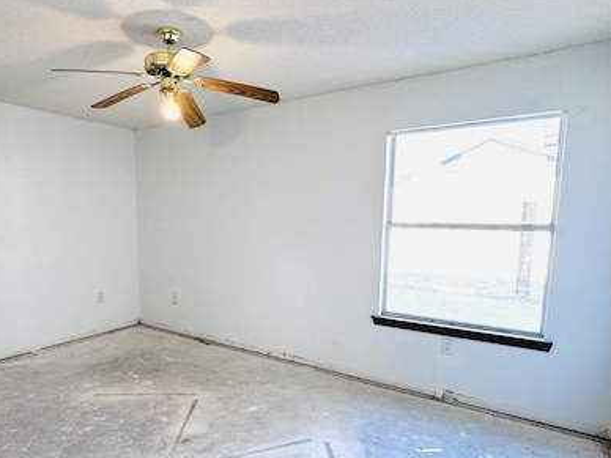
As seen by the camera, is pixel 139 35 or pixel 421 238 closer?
pixel 139 35

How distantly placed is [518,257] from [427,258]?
588 millimetres

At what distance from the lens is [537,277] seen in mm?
2968

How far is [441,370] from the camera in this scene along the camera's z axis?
126 inches

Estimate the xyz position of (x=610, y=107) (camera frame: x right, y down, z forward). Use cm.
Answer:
(171, -67, 277)

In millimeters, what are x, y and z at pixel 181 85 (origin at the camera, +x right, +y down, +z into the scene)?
(-953, -1064, 3140)

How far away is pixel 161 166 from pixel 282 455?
343cm

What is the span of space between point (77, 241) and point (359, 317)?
304 cm

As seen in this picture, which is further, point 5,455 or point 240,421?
point 240,421

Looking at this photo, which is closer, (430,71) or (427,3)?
(427,3)

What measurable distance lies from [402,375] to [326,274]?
101 cm

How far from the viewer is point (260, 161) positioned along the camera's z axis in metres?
3.95

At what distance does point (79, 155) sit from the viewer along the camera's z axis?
165 inches

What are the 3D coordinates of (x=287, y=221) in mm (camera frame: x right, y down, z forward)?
(-195, -54, 3827)

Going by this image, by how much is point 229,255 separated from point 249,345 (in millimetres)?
938

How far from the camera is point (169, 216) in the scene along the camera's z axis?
4.58 metres

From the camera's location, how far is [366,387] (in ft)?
10.9

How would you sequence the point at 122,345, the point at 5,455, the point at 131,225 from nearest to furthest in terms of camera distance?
1. the point at 5,455
2. the point at 122,345
3. the point at 131,225

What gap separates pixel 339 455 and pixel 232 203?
2.56 meters

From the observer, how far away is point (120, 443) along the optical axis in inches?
88.1

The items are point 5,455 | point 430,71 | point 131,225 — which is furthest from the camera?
point 131,225

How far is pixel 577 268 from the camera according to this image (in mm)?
2826

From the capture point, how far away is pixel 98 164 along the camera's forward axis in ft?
14.4
